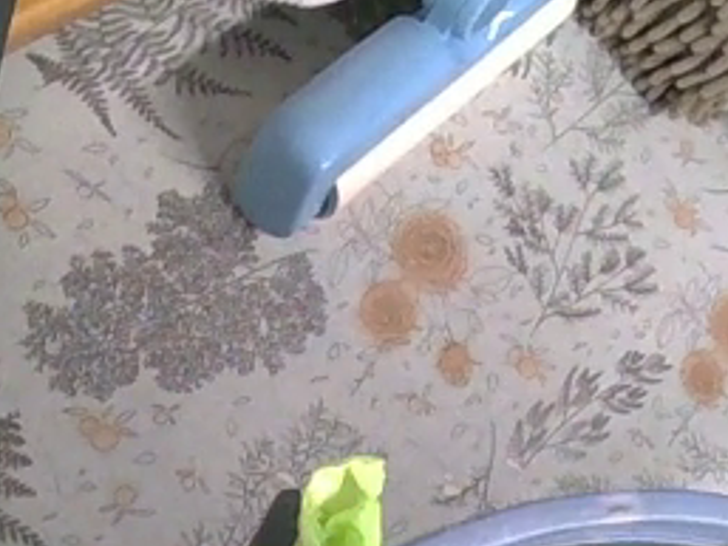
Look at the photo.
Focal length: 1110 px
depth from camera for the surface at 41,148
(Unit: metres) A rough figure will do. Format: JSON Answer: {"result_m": 0.46}
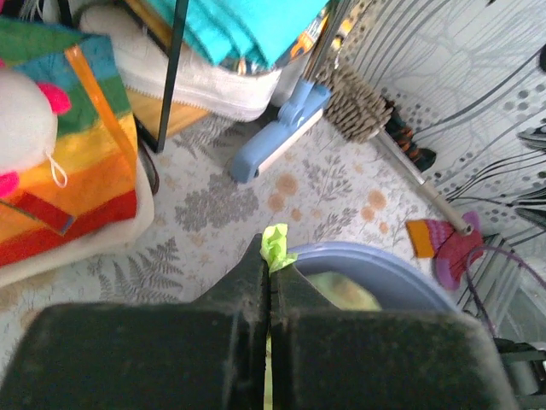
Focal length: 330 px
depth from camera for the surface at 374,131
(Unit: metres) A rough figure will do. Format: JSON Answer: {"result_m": 0.62}
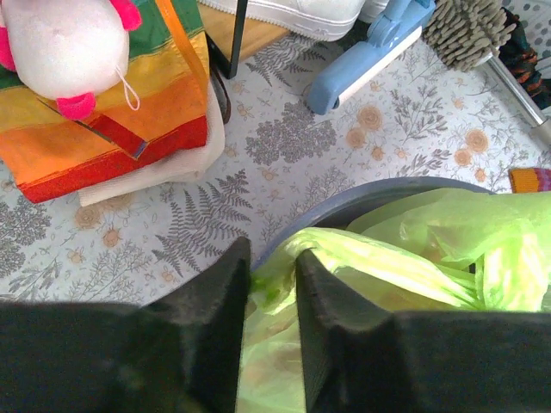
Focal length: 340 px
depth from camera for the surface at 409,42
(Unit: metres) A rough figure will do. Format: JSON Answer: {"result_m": 0.50}
